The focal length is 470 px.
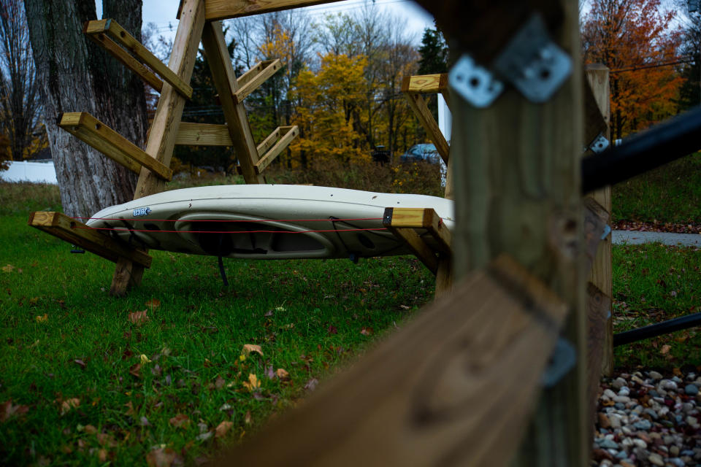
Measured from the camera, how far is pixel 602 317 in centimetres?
184

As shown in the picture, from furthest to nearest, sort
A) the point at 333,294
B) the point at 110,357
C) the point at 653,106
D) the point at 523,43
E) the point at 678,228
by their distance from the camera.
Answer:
the point at 653,106, the point at 678,228, the point at 333,294, the point at 110,357, the point at 523,43

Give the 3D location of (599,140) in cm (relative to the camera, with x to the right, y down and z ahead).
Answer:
(97, -36, 184)

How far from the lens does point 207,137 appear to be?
458 cm

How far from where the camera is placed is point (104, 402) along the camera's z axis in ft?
7.08

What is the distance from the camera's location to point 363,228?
2986mm

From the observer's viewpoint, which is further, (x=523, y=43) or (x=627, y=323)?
(x=627, y=323)

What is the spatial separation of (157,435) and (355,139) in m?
24.9

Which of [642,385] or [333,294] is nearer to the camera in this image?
[642,385]

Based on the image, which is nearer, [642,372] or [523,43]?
[523,43]

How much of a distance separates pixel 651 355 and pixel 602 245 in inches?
33.9

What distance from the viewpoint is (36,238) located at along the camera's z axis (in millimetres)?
7906

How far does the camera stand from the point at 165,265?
570 centimetres

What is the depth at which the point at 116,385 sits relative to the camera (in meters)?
2.33

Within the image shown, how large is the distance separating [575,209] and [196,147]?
26.3m

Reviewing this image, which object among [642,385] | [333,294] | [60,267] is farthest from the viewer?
[60,267]

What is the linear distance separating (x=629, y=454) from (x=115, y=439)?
194 centimetres

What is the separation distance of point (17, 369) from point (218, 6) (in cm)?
325

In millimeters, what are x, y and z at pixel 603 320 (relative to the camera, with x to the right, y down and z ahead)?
(986, 340, 1831)

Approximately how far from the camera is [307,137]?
2375cm

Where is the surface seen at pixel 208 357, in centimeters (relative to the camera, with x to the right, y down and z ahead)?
(-80, 69, 264)

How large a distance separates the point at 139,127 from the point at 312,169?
6.14 m

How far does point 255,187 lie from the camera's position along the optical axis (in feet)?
11.0
